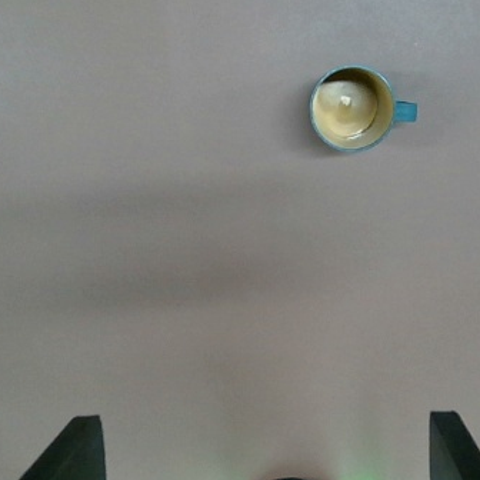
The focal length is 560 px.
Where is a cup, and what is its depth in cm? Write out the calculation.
Position in the image: (355, 109)
Edge pixels: (315, 131), (389, 85)
Size in the image = √((389 - 315)² + (131 - 85)²) = 87 px
Physical size ≈ 9.2 cm
Distance = focal length · physical size / size in the image = 560 · 9.2 / 87 = 59.2 cm
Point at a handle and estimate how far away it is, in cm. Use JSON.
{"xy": [406, 112], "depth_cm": 59.0}
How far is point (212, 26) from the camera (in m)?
0.594
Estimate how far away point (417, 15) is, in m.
0.589
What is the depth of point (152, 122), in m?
0.620
